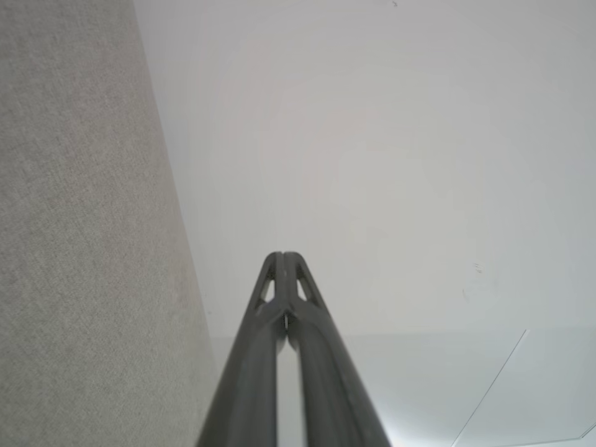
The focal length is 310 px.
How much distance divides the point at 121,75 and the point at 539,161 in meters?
0.665

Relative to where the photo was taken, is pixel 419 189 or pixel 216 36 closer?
pixel 216 36

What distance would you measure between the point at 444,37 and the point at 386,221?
34.0 cm

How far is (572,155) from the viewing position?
1.789 feet

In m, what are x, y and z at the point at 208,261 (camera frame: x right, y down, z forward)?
(-0.212, 0.088, 0.719)

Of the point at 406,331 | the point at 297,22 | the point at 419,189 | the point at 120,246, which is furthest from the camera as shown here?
the point at 406,331

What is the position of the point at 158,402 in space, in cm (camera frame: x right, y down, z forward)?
(-14.0, 18.1, 30.1)

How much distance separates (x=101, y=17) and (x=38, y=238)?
0.604ft

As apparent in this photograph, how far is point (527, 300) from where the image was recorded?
0.755m

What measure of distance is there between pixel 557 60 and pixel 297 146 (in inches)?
16.94

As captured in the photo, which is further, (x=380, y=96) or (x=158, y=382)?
(x=380, y=96)

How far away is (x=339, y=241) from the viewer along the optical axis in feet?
2.240

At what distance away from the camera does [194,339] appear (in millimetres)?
423

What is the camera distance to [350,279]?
0.742 metres

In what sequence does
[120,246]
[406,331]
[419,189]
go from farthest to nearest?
[406,331] → [419,189] → [120,246]

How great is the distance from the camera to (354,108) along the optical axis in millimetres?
518

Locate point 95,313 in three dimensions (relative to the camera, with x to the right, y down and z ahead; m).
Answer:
(-0.145, 0.065, 0.211)

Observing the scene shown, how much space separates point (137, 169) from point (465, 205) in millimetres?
588

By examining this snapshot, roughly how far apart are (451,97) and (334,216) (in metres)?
0.301

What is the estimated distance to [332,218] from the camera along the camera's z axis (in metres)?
0.648

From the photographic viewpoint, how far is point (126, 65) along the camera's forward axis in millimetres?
261

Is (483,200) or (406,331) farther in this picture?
(406,331)

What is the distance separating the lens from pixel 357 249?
2.268ft
